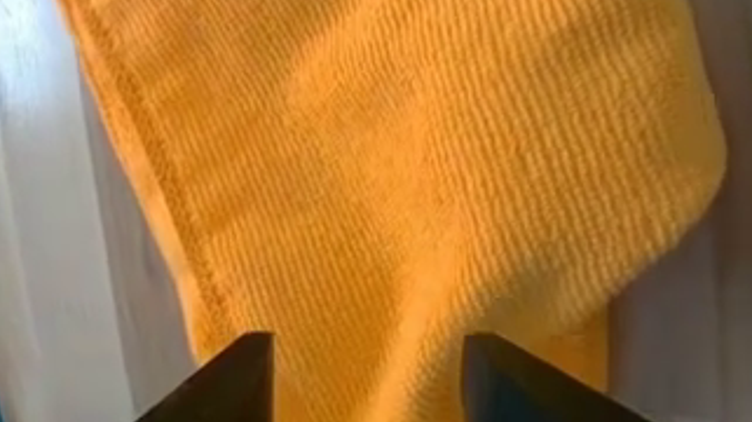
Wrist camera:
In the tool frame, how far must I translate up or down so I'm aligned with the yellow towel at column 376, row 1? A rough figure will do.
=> Go 5 cm up.
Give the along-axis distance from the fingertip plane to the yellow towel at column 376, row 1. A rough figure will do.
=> The yellow towel at column 376, row 1 is 7 cm ahead.
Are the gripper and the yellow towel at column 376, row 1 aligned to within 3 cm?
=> Nope.
